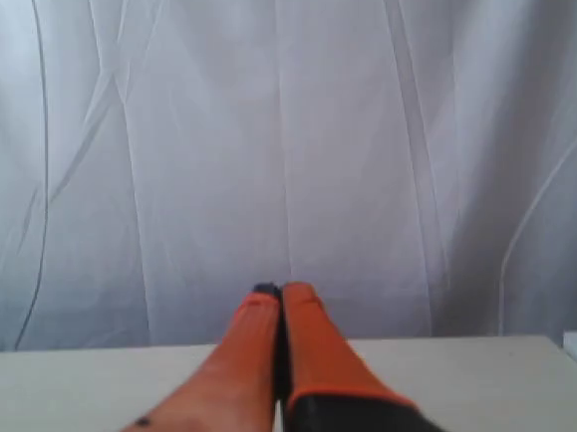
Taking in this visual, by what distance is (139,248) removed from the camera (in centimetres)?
81.6

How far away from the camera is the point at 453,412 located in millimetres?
549

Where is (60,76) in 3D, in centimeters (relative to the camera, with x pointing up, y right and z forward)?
(21.6, -35.2, 75.1)

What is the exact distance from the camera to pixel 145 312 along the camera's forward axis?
2.760 feet

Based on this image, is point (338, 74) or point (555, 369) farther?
point (338, 74)

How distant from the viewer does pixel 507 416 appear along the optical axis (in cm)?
54.0

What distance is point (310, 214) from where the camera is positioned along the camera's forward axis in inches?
31.05

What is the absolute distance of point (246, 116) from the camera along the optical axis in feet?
2.485

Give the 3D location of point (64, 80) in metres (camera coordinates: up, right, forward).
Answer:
(0.211, -0.347, 0.752)

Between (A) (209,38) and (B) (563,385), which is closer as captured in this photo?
(B) (563,385)

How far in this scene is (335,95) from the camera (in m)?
0.744

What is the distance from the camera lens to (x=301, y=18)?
2.352 feet

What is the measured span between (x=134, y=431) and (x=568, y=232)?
84.9 centimetres

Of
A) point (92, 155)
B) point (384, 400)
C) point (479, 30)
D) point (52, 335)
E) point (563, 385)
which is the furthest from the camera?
point (52, 335)

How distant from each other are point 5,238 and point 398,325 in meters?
0.664

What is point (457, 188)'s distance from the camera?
769 millimetres

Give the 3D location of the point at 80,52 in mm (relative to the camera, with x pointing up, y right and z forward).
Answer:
(250, -318, 741)

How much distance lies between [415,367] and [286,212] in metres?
0.297

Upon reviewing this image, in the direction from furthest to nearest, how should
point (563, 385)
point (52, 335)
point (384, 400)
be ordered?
point (52, 335)
point (563, 385)
point (384, 400)

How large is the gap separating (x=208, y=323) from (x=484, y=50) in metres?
0.611

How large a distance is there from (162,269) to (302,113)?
0.344 meters

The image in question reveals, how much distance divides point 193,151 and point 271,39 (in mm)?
211

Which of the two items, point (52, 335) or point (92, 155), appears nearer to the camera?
point (92, 155)
